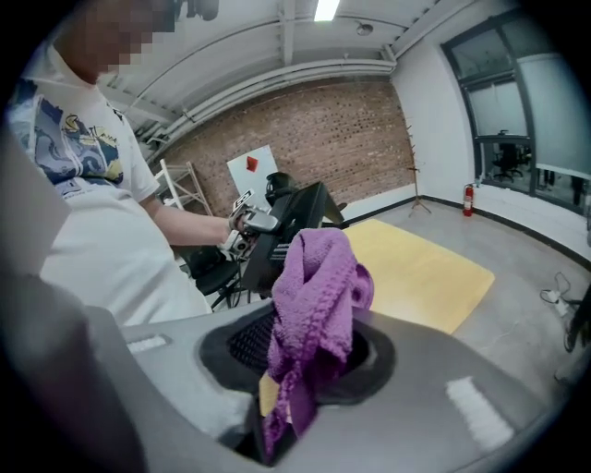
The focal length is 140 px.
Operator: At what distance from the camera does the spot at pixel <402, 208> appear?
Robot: Roughly 2138mm from the viewpoint.
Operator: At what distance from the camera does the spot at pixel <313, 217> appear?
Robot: Roughly 192mm from the viewpoint.
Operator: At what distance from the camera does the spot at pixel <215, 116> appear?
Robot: Roughly 1537mm from the viewpoint.
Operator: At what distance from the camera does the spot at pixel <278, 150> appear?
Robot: Roughly 1828mm from the viewpoint.
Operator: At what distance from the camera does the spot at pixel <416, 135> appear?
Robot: Roughly 1674mm from the viewpoint.
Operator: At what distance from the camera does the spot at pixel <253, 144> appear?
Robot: Roughly 1764mm from the viewpoint.
